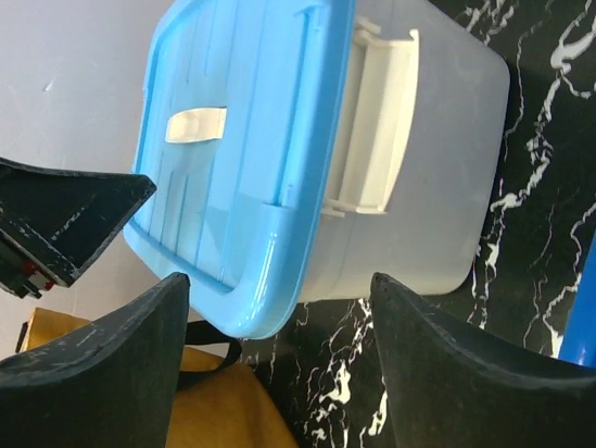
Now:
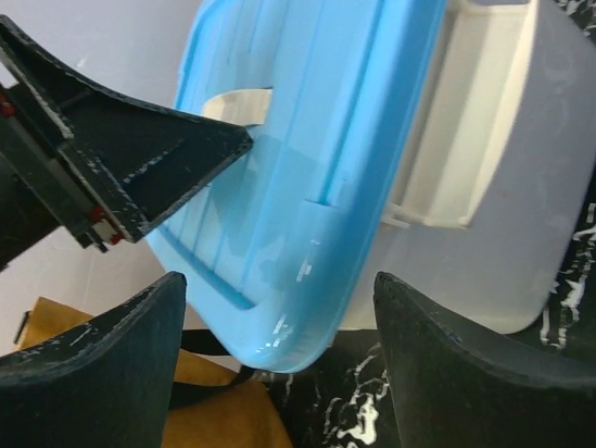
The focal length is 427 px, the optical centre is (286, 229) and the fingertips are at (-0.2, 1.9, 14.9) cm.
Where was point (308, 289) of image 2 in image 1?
[273, 272]
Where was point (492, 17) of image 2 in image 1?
[391, 50]
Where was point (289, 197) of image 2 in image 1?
[251, 199]
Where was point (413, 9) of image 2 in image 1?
[326, 53]
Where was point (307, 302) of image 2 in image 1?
[274, 282]
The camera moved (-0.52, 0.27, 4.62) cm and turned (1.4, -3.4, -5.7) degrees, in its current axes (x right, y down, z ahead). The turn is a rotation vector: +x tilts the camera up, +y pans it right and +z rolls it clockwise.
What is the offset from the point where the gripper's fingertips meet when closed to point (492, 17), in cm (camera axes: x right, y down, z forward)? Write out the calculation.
Same point in image 1: (391, 50)
Lens distortion: small
With the camera's turn undone = (391, 50) rotated by (-1.4, 3.4, 5.7) degrees = (434, 72)
Parallax in x = 434 - 492 = -58 px
Pixels from centre = 434 - 286 = 148 px
Depth = (focal length * move right - pixels from centre * move ahead) / parallax = (427 * (-0.52) - 148 * 4.62) / (-58) = (-222.04 - 683.76) / (-58) = -905.8 / (-58) = 15.6 cm
Right of the camera = (x - centre x) * depth / focal length = (492 - 286) * 15.6 / 427 = 7.5 cm
Down from the camera = (y - centre y) * depth / focal length = (17 - 229) * 15.6 / 427 = -7.7 cm
Offset = (right, down, depth) - fingertips = (7.5, -7.7, 15.6) - (-0.2, 1.9, 14.9) = (7.7, -9.6, 0.7) cm
Between the fingers? no
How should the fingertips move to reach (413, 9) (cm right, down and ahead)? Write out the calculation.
Same point in image 1: (326, 53)
Lens distortion: small
With the camera's turn undone = (326, 53) rotated by (-1.4, 3.4, 5.7) degrees = (368, 70)
Parallax in y = 70 - 9 = 61 px
Pixels from centre = 70 - 229 = -159 px
Depth = (focal length * move down - pixels from centre * move ahead) / parallax = (427 * 0.27 - (-159) * 4.62) / 61 = (115.29 - (-734.58)) / 61 = 849.87 / 61 = 13.9 cm
Right of the camera: about 4.2 cm
Down from the camera: about -7.3 cm
Offset = (right, down, depth) - fingertips = (4.2, -7.3, 13.9) - (-0.2, 1.9, 14.9) = (4.4, -9.2, -1.0) cm
Between the fingers? no
